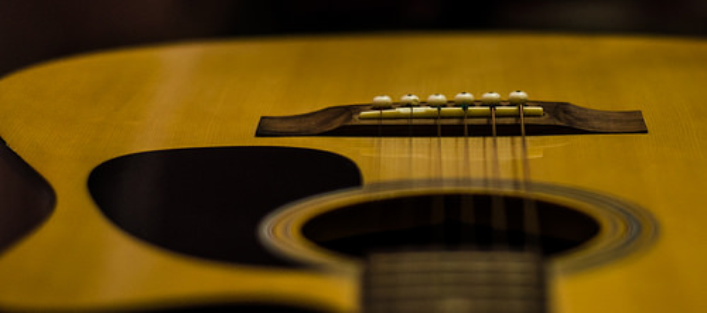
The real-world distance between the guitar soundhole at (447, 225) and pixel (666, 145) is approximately 9.8 cm.
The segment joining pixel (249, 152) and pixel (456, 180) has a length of 8.9 cm.
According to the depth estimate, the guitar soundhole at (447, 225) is 46.3 cm from the camera.
